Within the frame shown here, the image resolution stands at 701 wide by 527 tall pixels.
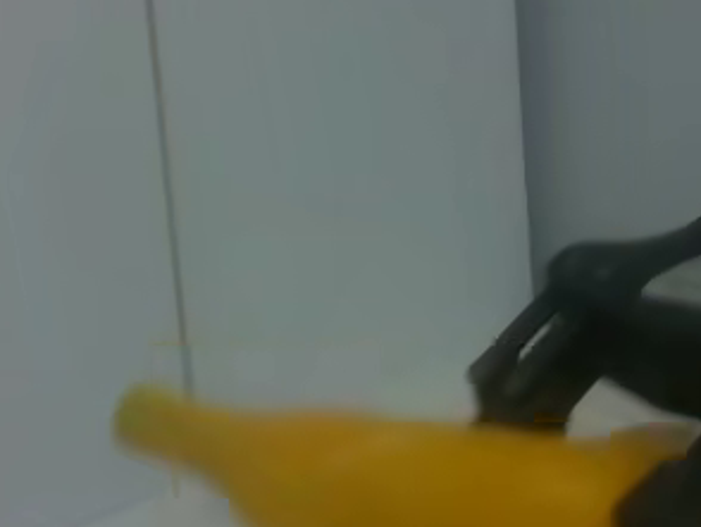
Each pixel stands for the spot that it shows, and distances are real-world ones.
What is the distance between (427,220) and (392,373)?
0.304 feet

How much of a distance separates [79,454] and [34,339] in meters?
0.059

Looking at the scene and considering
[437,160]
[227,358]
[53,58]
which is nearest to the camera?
[53,58]

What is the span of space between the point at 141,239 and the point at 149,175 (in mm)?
29

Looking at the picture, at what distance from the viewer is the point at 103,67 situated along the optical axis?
2.032ft

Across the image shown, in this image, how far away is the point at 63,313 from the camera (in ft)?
1.987

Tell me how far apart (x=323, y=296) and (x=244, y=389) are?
7.9 cm

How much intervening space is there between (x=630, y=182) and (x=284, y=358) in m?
0.293

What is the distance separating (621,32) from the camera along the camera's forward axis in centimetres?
91.0

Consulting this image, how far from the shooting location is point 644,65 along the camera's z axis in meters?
0.905

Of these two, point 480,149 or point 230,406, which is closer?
point 230,406

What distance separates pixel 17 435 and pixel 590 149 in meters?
0.472

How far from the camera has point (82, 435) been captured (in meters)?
0.619

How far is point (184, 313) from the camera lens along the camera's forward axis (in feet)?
2.202

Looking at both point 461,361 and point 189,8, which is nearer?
point 189,8

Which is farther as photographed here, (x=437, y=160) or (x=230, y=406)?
(x=437, y=160)

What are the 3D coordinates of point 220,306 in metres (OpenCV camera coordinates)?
(-0.062, 0.021, 0.693)

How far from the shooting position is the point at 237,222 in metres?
0.701

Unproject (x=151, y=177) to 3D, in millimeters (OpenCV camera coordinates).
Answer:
(-89, -39, 648)

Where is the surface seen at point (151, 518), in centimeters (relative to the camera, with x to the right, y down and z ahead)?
(-8.7, 11.3, 63.2)

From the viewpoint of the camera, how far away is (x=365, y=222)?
79.5 centimetres

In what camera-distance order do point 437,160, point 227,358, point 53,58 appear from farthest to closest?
1. point 437,160
2. point 227,358
3. point 53,58

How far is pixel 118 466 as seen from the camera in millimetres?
639
